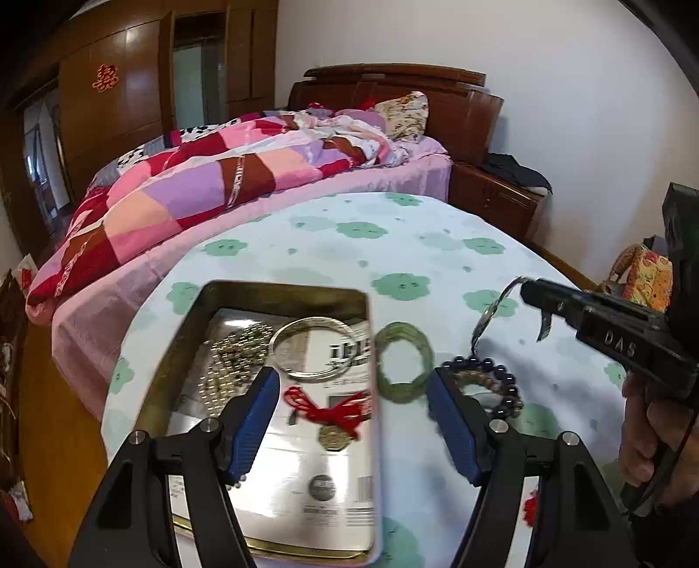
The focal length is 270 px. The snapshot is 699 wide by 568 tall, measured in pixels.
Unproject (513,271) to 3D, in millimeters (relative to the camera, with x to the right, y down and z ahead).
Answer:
(224, -41, 326)

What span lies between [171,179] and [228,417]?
0.86m

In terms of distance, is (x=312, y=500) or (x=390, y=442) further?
(x=390, y=442)

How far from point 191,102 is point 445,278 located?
159.96 inches

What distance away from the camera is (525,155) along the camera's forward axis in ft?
4.03

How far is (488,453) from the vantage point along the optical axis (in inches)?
2.51

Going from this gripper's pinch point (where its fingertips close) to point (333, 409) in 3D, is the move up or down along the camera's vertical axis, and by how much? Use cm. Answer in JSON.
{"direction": "down", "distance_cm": 4.2}

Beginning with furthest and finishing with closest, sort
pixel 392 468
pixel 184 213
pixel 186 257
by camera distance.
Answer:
pixel 184 213
pixel 186 257
pixel 392 468

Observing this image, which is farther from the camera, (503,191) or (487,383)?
(503,191)

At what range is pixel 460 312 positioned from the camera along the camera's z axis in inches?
10.72

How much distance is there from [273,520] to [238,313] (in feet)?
0.61

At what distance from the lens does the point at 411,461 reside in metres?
0.16

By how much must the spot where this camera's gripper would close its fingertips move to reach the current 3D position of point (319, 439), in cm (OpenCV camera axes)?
(-2.3, 6.2, 4.0)

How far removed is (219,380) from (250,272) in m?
0.14

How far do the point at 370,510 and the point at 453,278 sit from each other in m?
0.27

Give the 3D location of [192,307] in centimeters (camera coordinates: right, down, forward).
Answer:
(-13.2, 0.5, 19.4)

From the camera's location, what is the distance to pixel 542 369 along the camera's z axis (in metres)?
0.22

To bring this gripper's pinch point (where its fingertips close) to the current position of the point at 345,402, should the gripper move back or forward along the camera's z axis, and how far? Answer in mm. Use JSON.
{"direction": "forward", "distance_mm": 57}

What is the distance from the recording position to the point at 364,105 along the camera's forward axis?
1.49 meters

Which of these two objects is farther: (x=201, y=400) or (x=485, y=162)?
(x=485, y=162)

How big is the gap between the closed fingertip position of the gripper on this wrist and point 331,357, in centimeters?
9.7

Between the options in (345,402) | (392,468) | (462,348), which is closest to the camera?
(392,468)

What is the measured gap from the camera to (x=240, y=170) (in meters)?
0.74

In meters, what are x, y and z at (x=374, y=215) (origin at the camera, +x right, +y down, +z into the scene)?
(0.034, -0.134, 0.403)

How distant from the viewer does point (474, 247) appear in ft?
1.18

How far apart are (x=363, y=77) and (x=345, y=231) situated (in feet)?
6.86

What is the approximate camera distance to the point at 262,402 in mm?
94
